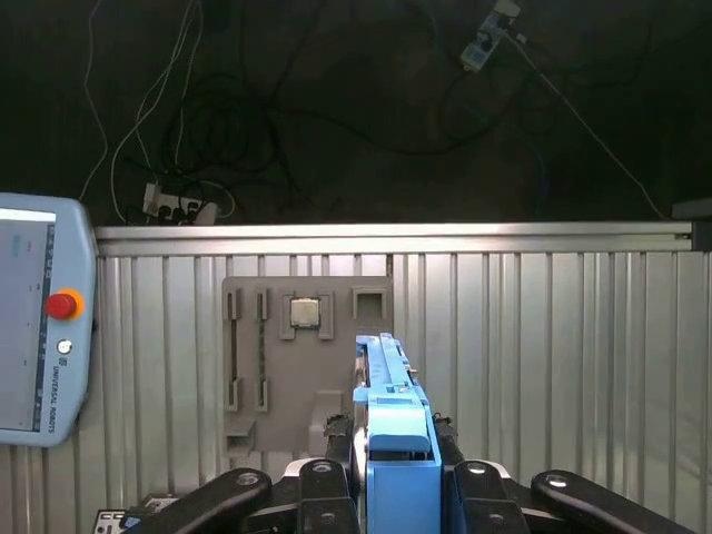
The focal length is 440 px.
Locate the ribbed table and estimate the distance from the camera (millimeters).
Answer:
[556,356], 547 millimeters

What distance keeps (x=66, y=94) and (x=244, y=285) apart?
127.1 centimetres

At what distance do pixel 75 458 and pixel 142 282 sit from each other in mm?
242

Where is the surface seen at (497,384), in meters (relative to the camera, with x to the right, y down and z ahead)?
(0.177, 0.140, 0.547)

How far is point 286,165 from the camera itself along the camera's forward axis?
1352 millimetres

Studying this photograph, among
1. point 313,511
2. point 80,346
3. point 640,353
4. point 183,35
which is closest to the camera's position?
point 313,511

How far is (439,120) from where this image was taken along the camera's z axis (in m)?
1.35

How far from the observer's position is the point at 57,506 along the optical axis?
1.803 ft

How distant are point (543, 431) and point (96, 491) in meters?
0.57

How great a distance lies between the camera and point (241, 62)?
134.2 centimetres

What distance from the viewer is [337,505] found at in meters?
0.09

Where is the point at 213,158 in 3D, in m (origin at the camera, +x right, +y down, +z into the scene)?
(-0.441, -0.352, 1.354)

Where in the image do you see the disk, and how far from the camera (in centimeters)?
(384,373), 17.0 centimeters

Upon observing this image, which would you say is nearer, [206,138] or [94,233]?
[94,233]

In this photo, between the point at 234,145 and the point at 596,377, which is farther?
the point at 234,145

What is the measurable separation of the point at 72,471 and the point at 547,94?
148.1cm

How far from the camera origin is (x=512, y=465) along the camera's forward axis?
55.0 centimetres

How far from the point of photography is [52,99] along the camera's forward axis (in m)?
1.36

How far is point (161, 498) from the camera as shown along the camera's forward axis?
50.5cm
